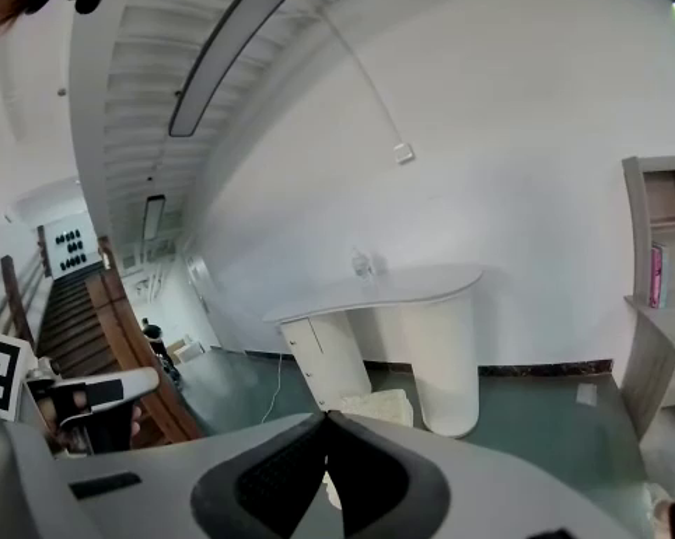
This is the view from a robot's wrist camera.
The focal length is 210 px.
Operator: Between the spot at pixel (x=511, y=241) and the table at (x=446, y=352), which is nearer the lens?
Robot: Pretty sure it's the table at (x=446, y=352).
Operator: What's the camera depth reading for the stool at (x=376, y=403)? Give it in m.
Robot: The stool at (x=376, y=403) sits about 0.65 m away.
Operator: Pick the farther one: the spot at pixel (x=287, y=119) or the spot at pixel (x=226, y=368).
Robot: the spot at pixel (x=226, y=368)
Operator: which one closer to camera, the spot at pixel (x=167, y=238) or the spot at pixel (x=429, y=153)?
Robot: Should be the spot at pixel (x=429, y=153).
